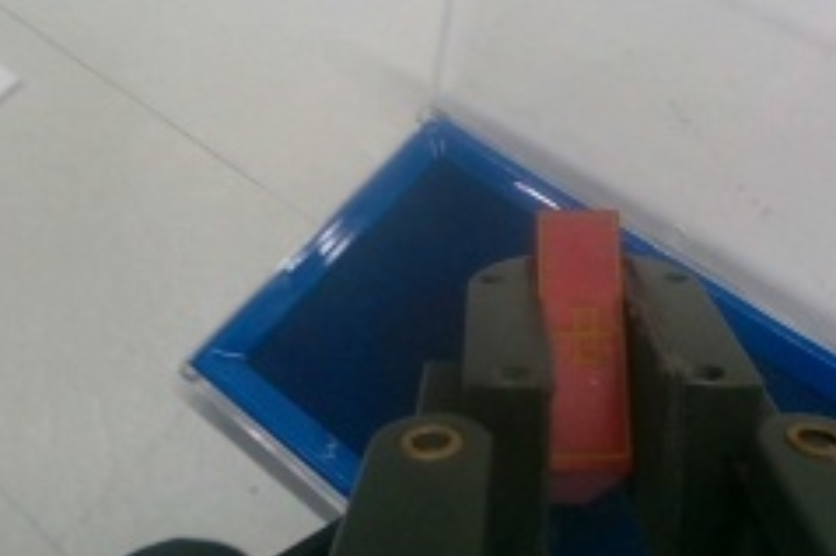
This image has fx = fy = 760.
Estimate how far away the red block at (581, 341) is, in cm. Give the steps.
Real size ≈ 3.9 cm
Endpoints: (576, 210), (589, 497)
Apparent size = sqrt((589 - 576)^2 + (497 - 210)^2) = 287 px
Depth = focal length * real size / apparent size = 760 * 3.9 / 287 = 10.3 cm
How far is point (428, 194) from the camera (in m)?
0.180
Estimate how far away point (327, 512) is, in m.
0.162
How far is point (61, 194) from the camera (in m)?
0.203
